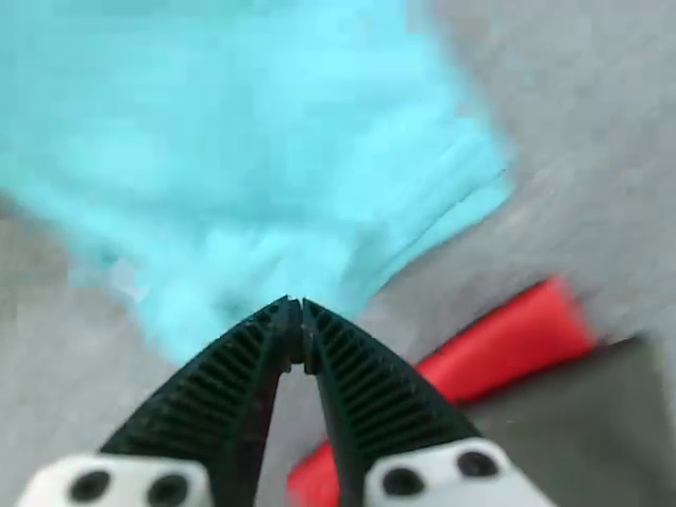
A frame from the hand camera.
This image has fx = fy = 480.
Give an estimate of the distance between the surface at column 466, row 37 and the surface at column 668, row 230.

4.6 inches.

Could you estimate how far the surface at column 466, row 37 is from the camera?

6.5 inches.

the camera and the surface at column 622, row 71 less than 10 inches apart? True or false?

True.

